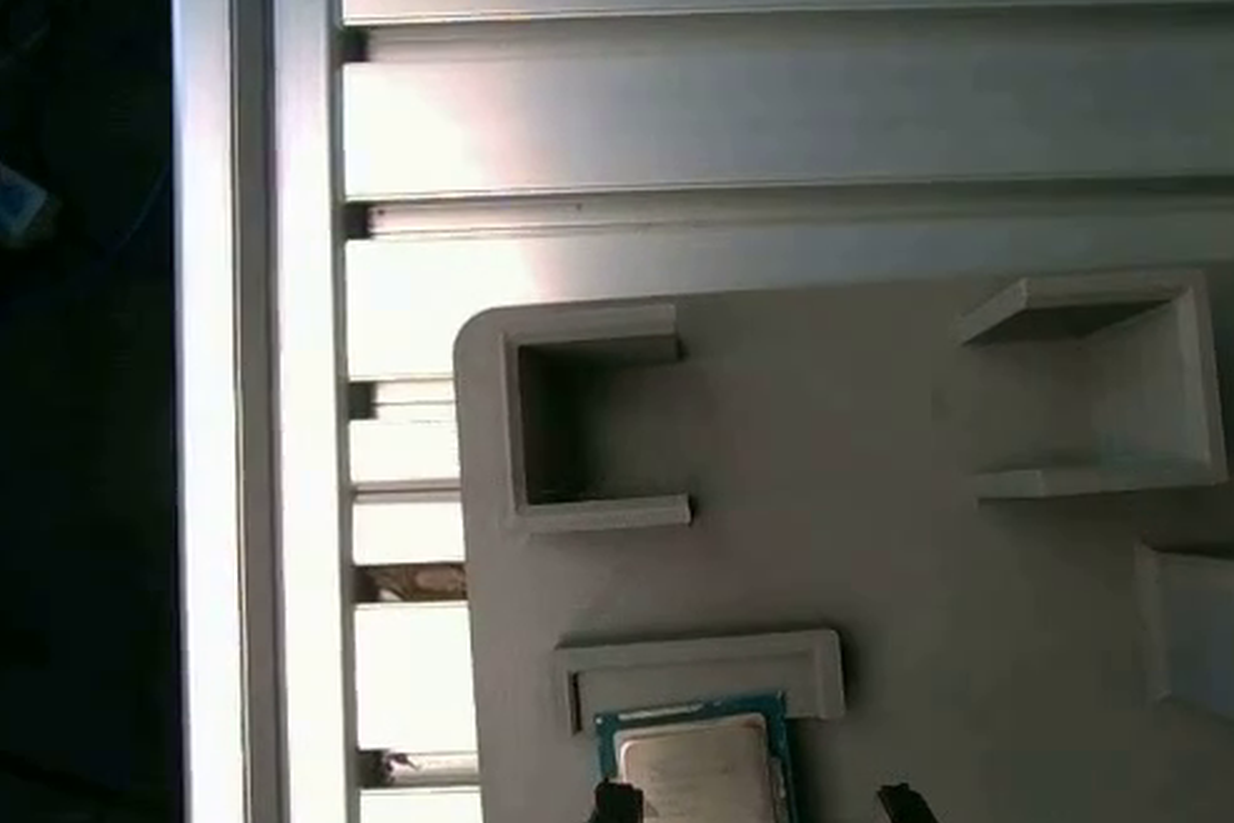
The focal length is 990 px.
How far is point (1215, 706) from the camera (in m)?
0.188
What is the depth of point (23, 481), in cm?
103.3
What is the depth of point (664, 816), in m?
0.193
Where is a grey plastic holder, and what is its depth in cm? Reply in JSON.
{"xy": [1110, 353], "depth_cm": 20.1}
